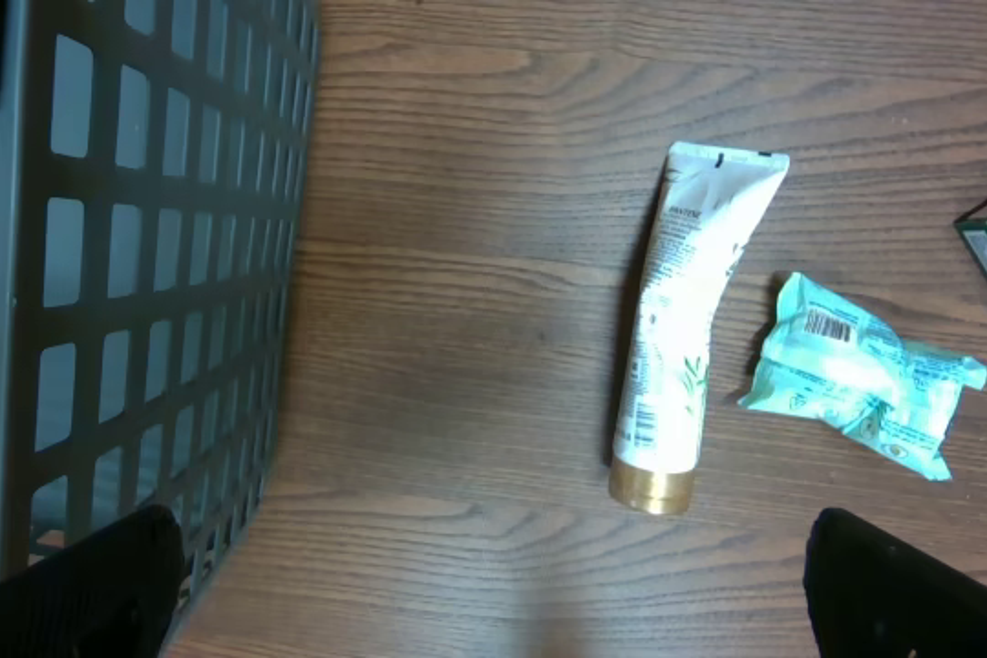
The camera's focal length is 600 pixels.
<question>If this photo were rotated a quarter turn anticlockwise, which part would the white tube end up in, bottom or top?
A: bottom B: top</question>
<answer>B</answer>
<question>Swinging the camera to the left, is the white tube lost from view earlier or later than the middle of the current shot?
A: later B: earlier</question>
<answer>B</answer>
